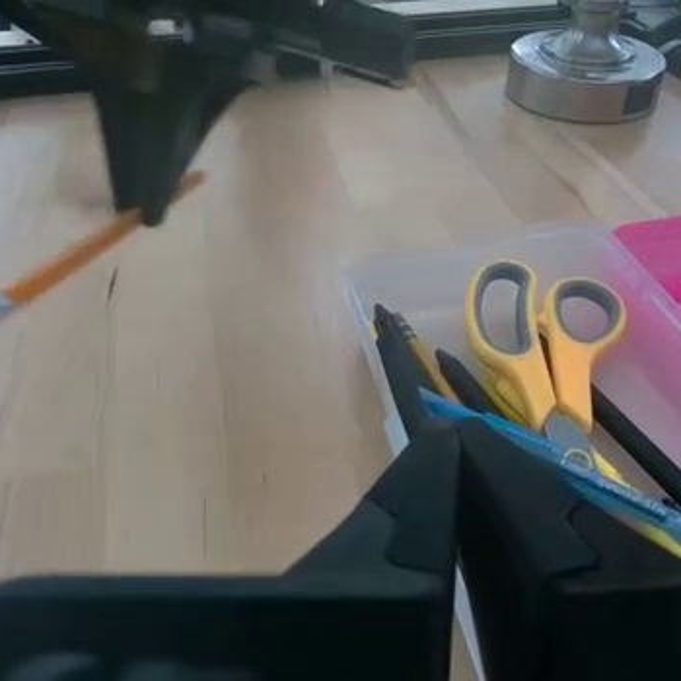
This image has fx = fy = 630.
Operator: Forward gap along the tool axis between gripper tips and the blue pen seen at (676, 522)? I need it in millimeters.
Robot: Around 88 mm
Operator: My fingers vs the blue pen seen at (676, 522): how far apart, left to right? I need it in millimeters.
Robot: Right by 85 mm
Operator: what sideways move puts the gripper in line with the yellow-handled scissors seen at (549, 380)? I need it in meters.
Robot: Right by 0.051 m
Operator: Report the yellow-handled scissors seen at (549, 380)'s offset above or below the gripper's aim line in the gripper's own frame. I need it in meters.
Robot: Down by 0.049 m
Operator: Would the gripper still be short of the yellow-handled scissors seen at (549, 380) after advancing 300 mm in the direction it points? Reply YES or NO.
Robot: NO
